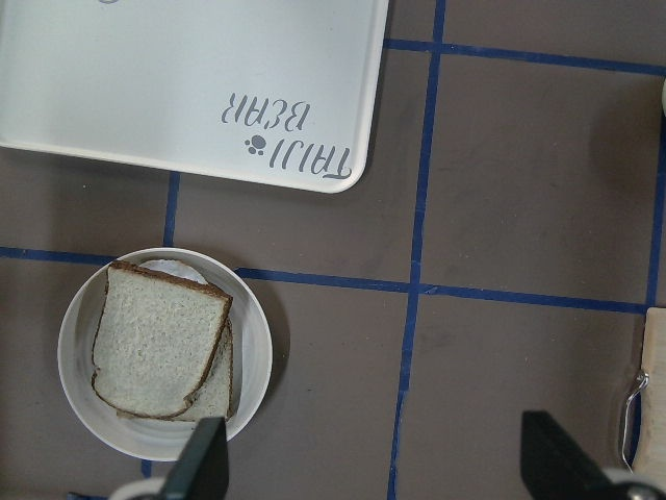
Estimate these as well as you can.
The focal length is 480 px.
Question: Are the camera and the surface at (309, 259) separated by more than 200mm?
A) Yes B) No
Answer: A

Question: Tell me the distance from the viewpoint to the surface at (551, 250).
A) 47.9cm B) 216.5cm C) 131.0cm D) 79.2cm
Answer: A

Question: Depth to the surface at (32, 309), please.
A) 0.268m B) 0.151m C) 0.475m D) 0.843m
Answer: C

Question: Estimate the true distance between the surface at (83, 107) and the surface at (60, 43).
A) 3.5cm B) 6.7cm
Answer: B

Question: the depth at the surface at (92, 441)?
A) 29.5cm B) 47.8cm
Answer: B

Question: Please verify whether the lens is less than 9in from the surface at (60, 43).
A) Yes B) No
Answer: B

